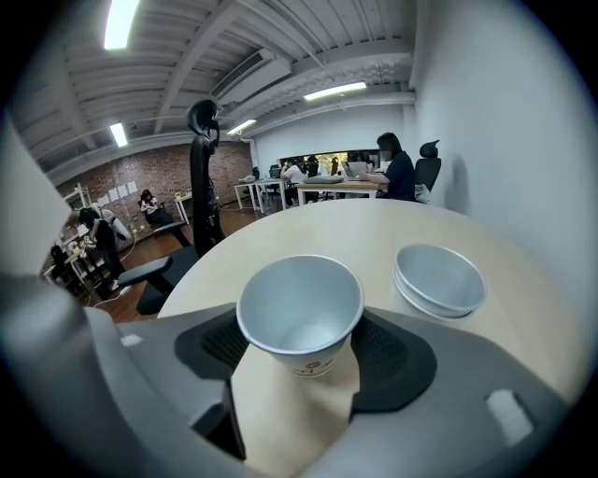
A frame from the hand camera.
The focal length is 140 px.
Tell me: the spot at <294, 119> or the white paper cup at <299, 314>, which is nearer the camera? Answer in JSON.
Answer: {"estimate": "white paper cup at <299, 314>"}
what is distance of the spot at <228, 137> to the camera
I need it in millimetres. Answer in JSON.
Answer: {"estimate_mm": 4131}
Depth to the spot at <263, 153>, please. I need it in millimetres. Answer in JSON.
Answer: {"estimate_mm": 4787}
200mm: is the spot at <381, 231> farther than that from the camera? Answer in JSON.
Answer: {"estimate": true}
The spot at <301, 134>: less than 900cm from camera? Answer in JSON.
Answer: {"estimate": true}
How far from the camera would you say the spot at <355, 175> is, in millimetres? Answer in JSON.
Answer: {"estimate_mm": 1644}
